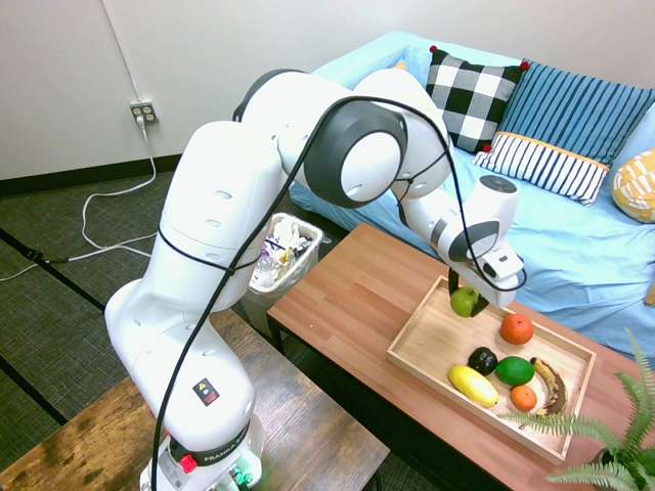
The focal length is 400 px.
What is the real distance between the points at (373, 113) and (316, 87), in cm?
7.0
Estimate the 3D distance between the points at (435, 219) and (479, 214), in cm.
7.4
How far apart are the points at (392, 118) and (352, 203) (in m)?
0.09
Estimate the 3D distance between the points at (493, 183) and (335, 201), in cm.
41.9
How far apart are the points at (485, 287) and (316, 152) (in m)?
0.59
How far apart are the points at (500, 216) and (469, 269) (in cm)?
17.5
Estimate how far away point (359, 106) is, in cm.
37.1
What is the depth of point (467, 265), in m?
0.86
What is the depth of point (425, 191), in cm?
54.1
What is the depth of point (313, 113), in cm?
38.0
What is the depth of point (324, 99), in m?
0.39
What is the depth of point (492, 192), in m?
0.70
